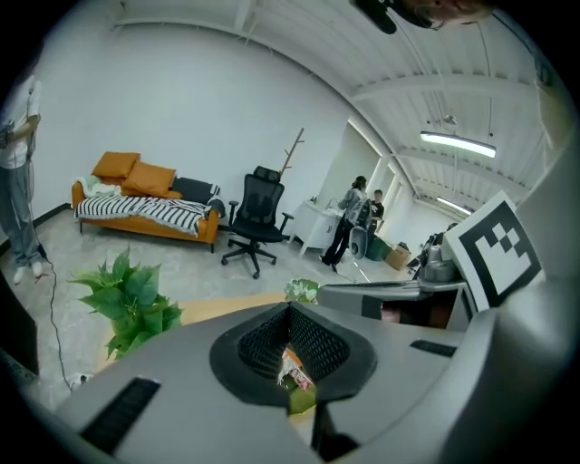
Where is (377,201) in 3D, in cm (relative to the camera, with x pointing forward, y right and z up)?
(285.9, 210.6, 75.6)

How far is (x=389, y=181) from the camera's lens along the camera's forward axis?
3.341 meters

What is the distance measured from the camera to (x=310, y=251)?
2.486 meters

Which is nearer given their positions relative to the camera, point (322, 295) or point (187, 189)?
point (322, 295)

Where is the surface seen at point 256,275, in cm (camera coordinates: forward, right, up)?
(134.0, -32.6, -43.1)

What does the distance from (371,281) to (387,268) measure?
1599 millimetres

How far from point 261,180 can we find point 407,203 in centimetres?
532.2

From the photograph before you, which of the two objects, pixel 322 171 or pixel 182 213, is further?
pixel 322 171

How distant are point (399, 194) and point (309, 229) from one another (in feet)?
13.062

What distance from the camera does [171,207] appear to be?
3.753ft

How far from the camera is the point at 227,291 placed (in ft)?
3.540

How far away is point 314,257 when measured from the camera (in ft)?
7.571

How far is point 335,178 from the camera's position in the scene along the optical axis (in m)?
2.428

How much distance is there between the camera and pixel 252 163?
1739 mm

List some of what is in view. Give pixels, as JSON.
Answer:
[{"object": "snack packet", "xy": [292, 367]}]

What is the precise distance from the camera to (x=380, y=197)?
283.9cm

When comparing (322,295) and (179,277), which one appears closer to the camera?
(322,295)

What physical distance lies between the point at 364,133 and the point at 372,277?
2981mm
